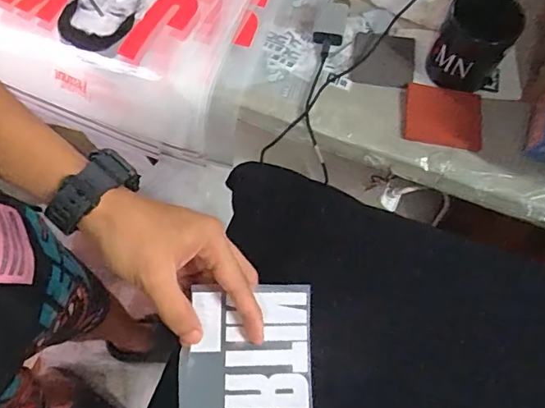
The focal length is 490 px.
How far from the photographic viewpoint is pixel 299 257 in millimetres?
500

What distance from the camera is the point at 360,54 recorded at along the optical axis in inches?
24.68

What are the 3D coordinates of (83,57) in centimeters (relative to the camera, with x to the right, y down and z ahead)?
(-24.7, -19.2, 63.5)

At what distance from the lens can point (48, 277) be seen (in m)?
0.546

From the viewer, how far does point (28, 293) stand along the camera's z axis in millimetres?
497

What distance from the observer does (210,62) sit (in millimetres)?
604

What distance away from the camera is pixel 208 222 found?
0.351 metres

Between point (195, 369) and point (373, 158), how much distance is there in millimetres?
339

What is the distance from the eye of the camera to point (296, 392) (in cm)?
36.0

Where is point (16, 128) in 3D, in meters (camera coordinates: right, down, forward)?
(-0.165, -0.049, 0.316)

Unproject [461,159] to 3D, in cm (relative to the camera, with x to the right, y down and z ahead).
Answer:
(22.1, -5.2, 57.2)

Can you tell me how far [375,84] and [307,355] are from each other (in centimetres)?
37.1

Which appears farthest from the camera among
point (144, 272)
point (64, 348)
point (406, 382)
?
point (64, 348)

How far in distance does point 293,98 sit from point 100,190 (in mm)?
321

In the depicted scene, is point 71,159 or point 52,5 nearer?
point 71,159

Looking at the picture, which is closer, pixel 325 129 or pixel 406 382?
pixel 406 382

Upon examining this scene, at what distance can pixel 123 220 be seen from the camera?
0.325 m

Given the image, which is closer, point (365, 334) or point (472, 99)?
point (365, 334)

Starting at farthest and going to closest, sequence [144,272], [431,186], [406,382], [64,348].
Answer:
1. [64,348]
2. [431,186]
3. [406,382]
4. [144,272]

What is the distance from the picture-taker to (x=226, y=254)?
347mm

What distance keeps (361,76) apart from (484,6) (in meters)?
0.157

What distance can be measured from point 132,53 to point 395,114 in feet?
1.116

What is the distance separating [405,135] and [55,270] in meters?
0.441
